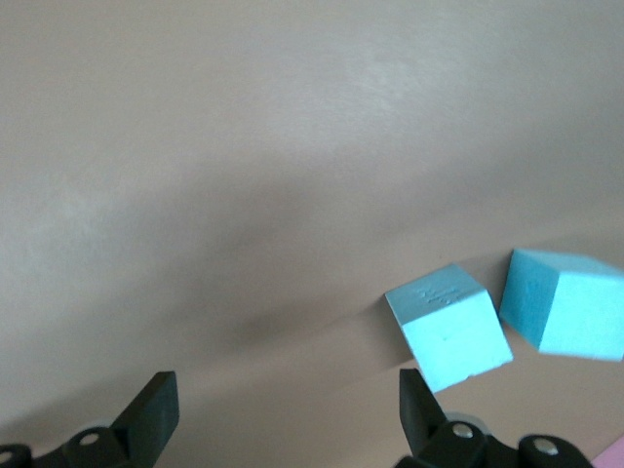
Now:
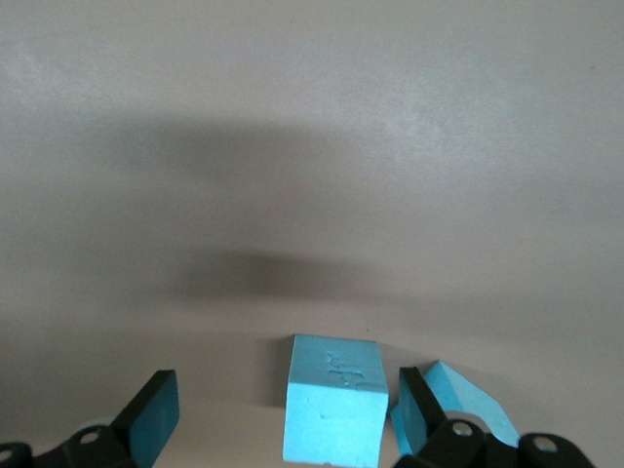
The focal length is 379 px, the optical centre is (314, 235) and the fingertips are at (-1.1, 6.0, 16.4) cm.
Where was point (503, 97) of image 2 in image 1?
[440, 9]
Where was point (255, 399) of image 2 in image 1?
[381, 363]
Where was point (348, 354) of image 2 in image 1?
[436, 283]
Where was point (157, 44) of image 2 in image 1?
[158, 130]
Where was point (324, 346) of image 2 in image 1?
[413, 288]
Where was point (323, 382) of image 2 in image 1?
[428, 311]
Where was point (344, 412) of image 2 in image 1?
[460, 325]
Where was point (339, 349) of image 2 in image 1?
[427, 283]
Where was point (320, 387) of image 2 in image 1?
[428, 315]
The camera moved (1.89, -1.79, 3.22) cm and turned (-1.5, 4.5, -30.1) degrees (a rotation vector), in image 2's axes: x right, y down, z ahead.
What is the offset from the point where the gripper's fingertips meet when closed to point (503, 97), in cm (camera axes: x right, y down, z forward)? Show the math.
Match in image 1: (440, 9)
Lens distortion: small
With the camera's turn undone = (440, 9) rotated by (1.5, -4.5, 30.1) degrees = (506, 88)
Shift in y = 88 - 97 = -9 px, too small to triangulate
Depth by eye ≈ 23.1 cm
Right of the camera ≈ 11.7 cm
Down from the camera ≈ -8.6 cm
Offset = (right, down, depth) - fingertips = (11.7, -8.6, 23.1) - (-1.1, 6.0, 16.4) = (12.8, -14.6, 6.7) cm
Between the fingers? no
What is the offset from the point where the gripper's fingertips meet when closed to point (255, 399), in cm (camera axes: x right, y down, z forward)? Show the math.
Match in image 1: (381, 363)
Lens distortion: small
With the camera's turn undone = (381, 363) rotated by (1.5, -4.5, 30.1) degrees = (282, 361)
Shift in y = 361 - 399 = -38 px
Pixels from centre = 361 - 235 = 126 px
Depth = (focal length · move down - pixels from centre · move ahead) / shift = (379 · (-1.79) - 126 · 3.22) / (-38) = (-678.41 - 405.72) / (-38) = -1084.13 / (-38) = 28.5 cm
Right of the camera = (x - centre x) · depth / focal length = (255 - 314) · 28.5 / 379 = -4.4 cm
Down from the camera = (y - centre y) · depth / focal length = (399 - 235) · 28.5 / 379 = 12.3 cm
Offset = (right, down, depth) - fingertips = (-4.4, 12.3, 28.5) - (-1.1, 6.0, 16.4) = (-3.3, 6.3, 12.1) cm
Between the fingers? no
